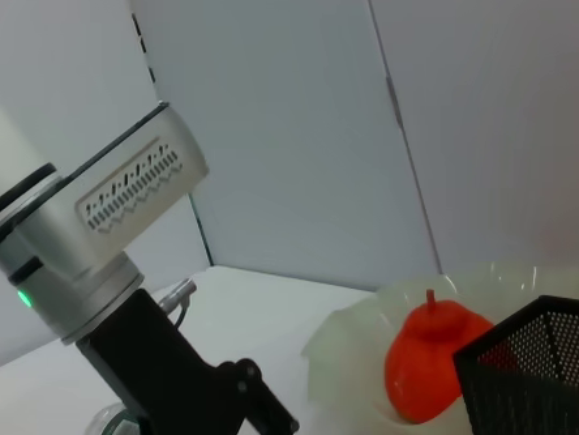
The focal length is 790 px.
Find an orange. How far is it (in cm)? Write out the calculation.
Position in the image: (429, 362)
Edge pixels: (400, 415), (461, 306)
Apparent size = √((461 - 400)² + (415 - 306)²) = 125 px
Actual size ≈ 8.5 cm
Depth = focal length · actual size / apparent size = 790 · 8.5 / 125 = 53.7 cm
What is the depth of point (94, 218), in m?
0.42
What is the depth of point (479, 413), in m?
0.38
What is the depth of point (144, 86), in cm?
99.6
